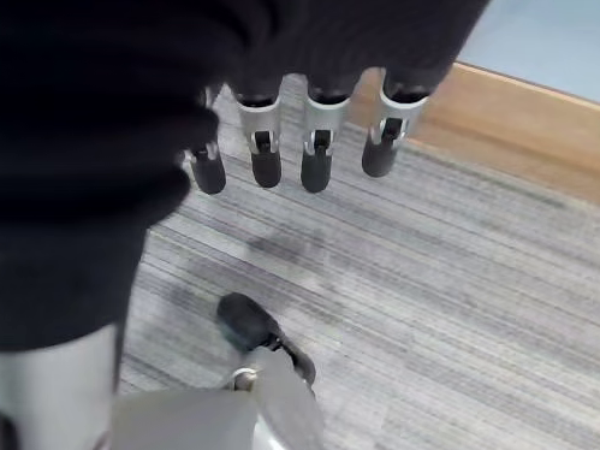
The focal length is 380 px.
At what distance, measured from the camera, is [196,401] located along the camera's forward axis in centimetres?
20.2

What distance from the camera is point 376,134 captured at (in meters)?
0.159

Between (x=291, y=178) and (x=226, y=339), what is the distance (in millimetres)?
286

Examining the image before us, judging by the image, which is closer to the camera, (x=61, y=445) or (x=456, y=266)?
(x=61, y=445)

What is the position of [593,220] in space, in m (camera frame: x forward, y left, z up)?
(0.639, -0.459, 0.006)

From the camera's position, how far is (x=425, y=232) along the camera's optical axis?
631 millimetres

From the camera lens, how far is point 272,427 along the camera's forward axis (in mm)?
298

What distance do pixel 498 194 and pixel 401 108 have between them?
591mm

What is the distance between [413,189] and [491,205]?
124 mm

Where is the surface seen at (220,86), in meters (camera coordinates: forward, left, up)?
(0.076, 0.016, 0.028)

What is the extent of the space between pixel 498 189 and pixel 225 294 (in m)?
0.474

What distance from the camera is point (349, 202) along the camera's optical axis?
0.640 m

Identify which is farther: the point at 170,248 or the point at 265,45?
the point at 170,248

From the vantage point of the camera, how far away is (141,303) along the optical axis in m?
0.595

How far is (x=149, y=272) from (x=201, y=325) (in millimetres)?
124

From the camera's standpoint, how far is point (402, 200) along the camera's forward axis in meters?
0.642

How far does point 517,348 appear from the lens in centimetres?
59.6

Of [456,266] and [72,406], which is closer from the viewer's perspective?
[72,406]

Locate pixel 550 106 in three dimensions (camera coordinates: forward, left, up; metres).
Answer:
(0.501, -0.306, 0.145)

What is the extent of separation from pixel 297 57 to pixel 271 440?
0.293 metres

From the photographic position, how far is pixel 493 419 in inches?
22.48
